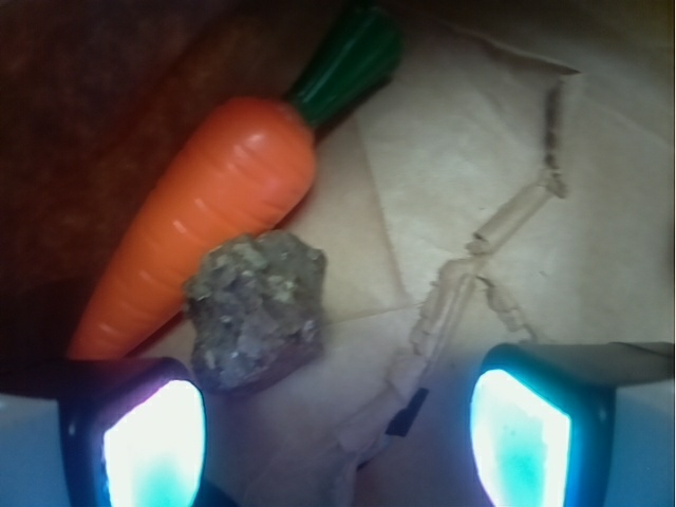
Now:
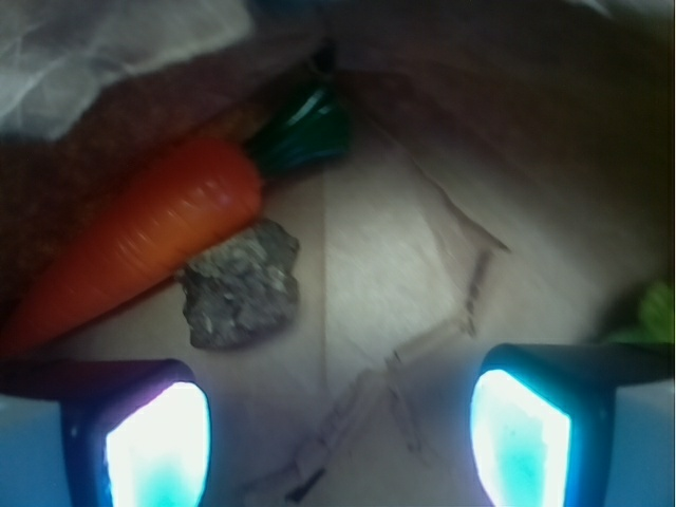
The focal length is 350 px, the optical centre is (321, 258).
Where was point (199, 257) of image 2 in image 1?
moved
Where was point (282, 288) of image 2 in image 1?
moved
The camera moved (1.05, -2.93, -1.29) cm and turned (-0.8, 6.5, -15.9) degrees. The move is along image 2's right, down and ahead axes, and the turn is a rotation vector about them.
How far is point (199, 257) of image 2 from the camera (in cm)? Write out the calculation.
Match in image 1: it moved, so can't triangulate
Depth by eye: about 10.3 cm
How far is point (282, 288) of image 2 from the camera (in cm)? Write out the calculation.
Match in image 1: it moved, so can't triangulate
Depth by eye: about 10.2 cm
